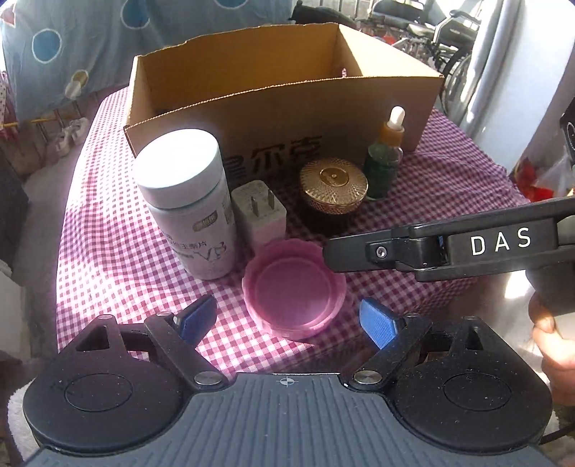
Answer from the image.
front-most of the spot at pixel (234,346), the spot at pixel (489,270) ... spot at pixel (489,270)
more remote of the cardboard box near (288,108) and the spot at pixel (115,208) ... spot at pixel (115,208)
measured depth of the pink dish near (295,293) (mm) ... 188
the spot at pixel (283,22) depth value (mm) ... 1172
